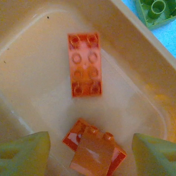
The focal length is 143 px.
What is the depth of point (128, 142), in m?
0.160
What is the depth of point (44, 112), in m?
0.164
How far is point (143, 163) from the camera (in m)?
0.076
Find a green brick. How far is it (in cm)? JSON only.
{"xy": [156, 13], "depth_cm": 14.7}
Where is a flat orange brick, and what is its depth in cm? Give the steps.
Position in the image: (85, 64)
Edge pixels: (83, 34), (87, 96)
Size in the image = √((87 − 83)² + (96 − 34)²) = 62 px
Physical size ≈ 6.1 cm
Depth = focal length × physical size / size in the image = 143 × 6.1 / 62 = 14.1 cm
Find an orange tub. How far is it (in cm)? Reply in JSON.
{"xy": [143, 58], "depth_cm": 12.8}
